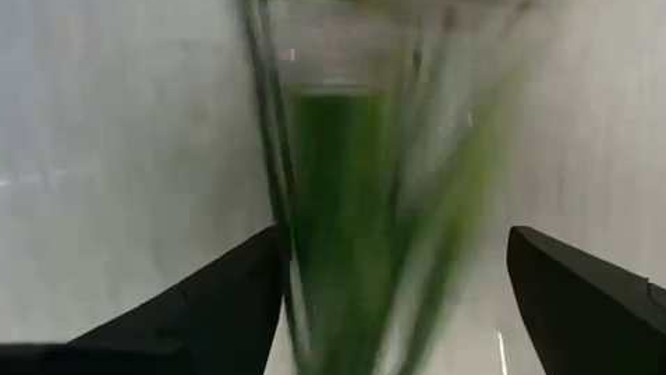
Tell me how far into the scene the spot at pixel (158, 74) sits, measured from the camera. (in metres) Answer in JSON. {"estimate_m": 0.108}
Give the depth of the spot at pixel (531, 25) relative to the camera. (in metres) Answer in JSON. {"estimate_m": 0.101}
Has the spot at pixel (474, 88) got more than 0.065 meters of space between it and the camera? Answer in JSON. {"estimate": true}
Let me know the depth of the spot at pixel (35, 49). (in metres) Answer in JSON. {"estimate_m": 0.108}
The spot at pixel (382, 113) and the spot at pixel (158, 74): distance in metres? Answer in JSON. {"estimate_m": 0.053}
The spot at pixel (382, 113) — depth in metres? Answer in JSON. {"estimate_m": 0.107}
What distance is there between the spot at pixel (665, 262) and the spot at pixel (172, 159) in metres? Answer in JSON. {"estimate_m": 0.128}
